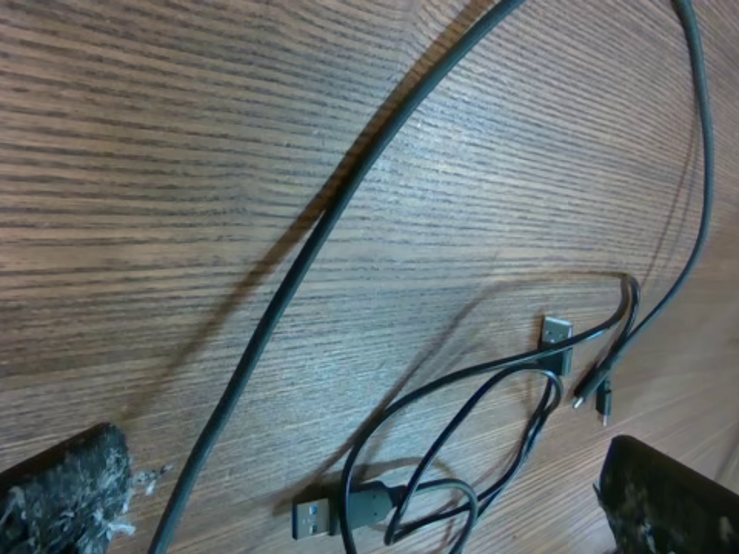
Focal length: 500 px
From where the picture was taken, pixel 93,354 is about 4.3 in away.
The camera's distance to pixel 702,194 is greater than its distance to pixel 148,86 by 7.4 in.
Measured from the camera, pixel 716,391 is 20.6 in away.
